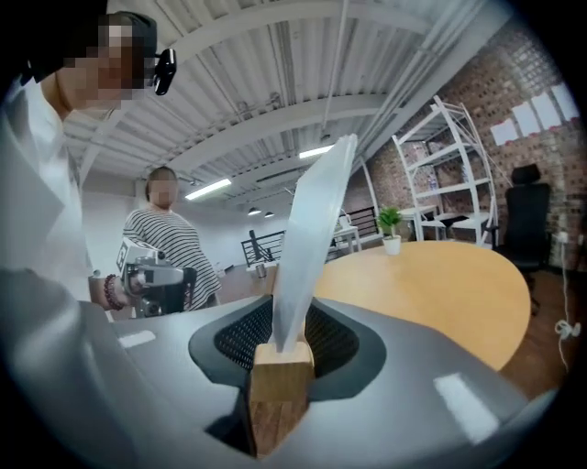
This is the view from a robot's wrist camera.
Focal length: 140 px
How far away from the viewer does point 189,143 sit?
About 1.985 m.
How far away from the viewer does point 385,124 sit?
About 2.303 m.
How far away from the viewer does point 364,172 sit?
About 4.040 m.
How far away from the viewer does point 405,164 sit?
About 1.634 m.
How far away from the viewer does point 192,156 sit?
About 2.141 m.
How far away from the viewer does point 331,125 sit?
About 2.659 m.
